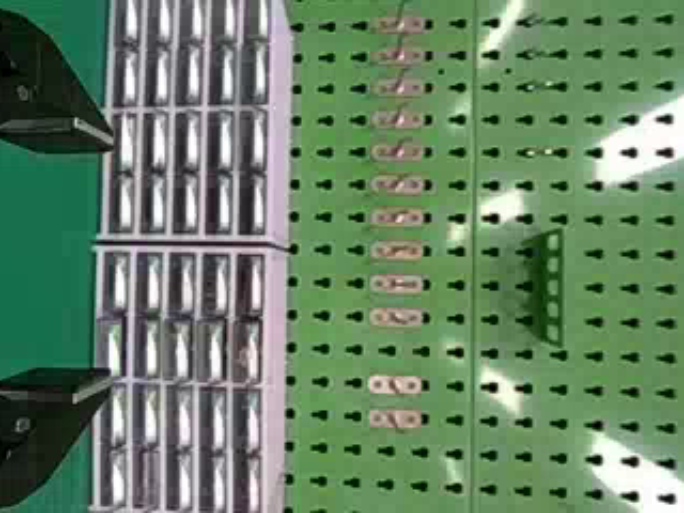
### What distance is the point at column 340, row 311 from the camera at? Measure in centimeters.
Looks like 69 cm.

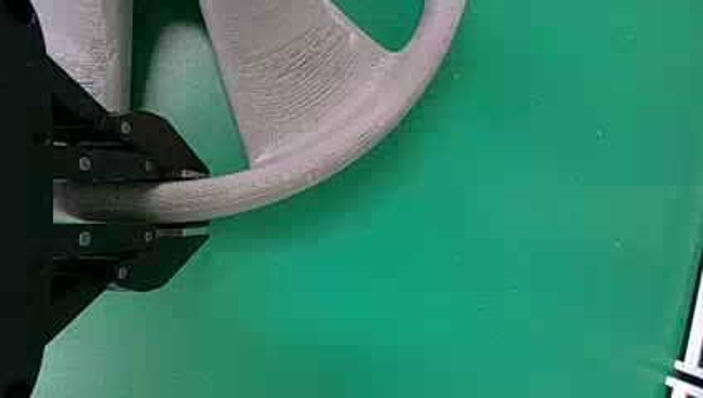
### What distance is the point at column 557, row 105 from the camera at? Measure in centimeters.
Looks like 25 cm.

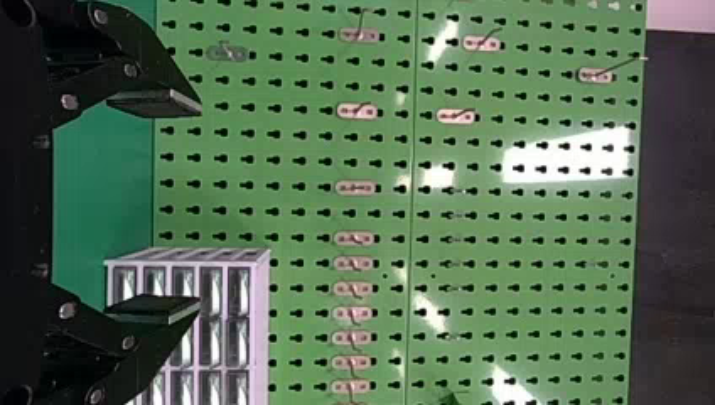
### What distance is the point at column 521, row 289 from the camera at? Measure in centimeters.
Looks like 75 cm.

